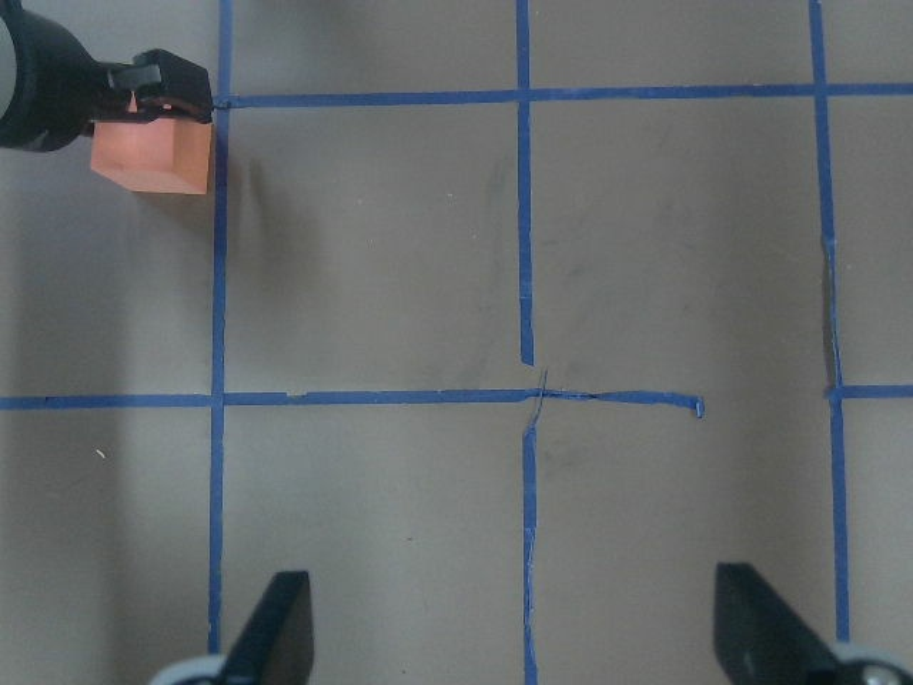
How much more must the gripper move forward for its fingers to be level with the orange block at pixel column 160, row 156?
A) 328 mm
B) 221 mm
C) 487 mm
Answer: A
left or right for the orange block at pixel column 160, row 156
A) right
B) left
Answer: B
